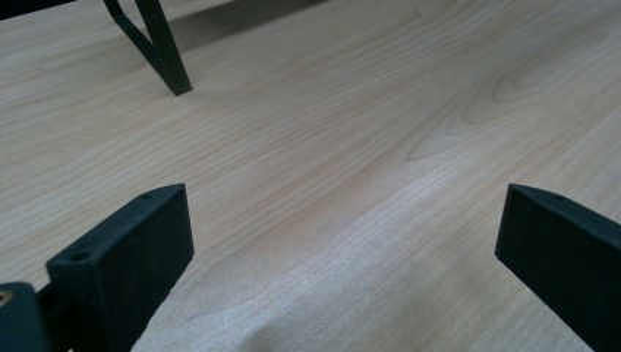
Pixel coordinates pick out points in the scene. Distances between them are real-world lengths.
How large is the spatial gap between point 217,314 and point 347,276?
65 millimetres

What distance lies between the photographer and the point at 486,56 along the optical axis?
0.275 m

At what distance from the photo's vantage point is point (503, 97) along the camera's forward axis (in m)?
0.237

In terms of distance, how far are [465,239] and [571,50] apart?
0.748 feet

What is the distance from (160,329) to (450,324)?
13.2 cm

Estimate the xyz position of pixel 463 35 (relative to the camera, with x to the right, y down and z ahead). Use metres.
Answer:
(0.147, -0.135, 0.302)

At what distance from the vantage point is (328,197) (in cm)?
19.0

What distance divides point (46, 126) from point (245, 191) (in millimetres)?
195

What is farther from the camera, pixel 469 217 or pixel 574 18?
pixel 574 18

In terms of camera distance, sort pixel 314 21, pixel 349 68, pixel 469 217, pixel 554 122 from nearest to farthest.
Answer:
pixel 469 217, pixel 554 122, pixel 349 68, pixel 314 21

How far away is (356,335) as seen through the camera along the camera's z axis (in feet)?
0.458

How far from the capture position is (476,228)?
0.555 feet

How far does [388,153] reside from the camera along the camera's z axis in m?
0.210

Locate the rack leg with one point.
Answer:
(157,49)

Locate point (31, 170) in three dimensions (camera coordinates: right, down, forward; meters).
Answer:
(-0.201, -0.004, 0.227)

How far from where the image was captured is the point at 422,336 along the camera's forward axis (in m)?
0.137

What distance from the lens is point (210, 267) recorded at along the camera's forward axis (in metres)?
0.166
